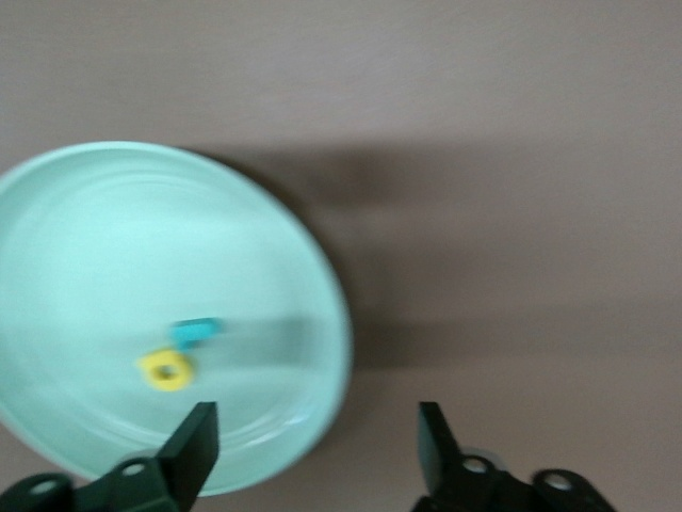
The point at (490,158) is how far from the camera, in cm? About 19.2 centimeters
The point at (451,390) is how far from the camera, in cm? About 23.2 centimeters
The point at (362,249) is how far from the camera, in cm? About 20.8 centimeters
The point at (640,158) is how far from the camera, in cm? About 19.0 centimeters
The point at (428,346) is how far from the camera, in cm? About 22.4 centimeters
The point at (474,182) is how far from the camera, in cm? About 19.6 centimeters
